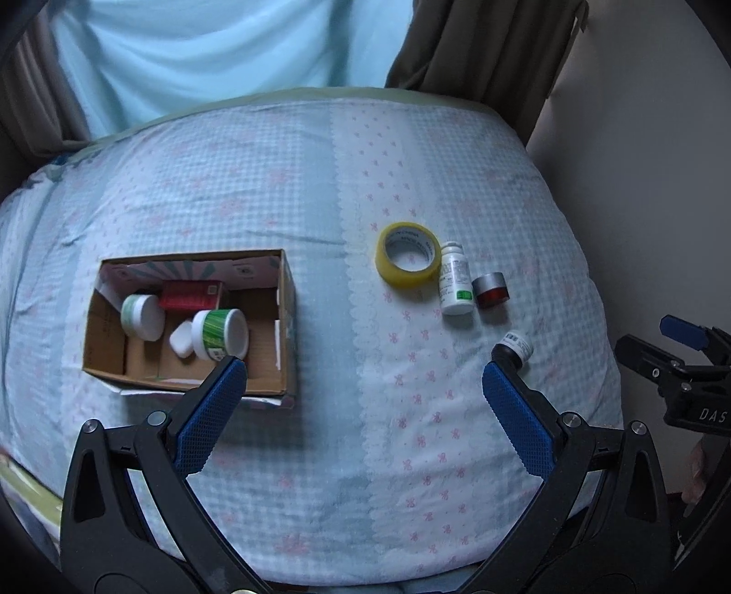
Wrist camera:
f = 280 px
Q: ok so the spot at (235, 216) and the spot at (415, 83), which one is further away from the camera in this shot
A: the spot at (415, 83)
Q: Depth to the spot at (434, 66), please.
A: 58.0 cm
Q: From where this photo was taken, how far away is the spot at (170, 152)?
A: 49.2 cm
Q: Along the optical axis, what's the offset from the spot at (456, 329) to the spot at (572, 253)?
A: 7.9 cm
